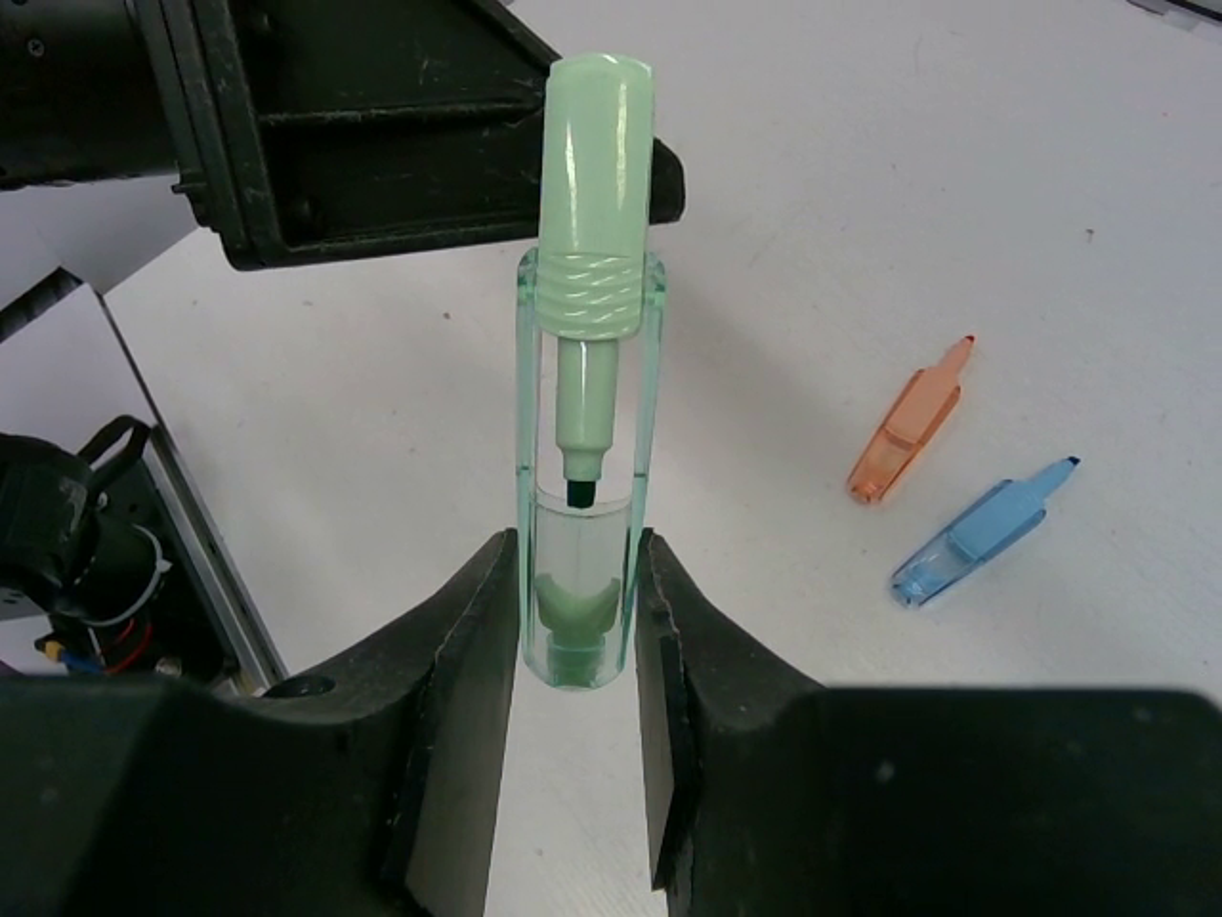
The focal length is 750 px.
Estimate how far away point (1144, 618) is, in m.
0.348
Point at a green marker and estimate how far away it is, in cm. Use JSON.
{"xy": [592, 287], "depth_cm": 12.7}
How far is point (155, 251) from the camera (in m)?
0.671
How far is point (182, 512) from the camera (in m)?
0.495
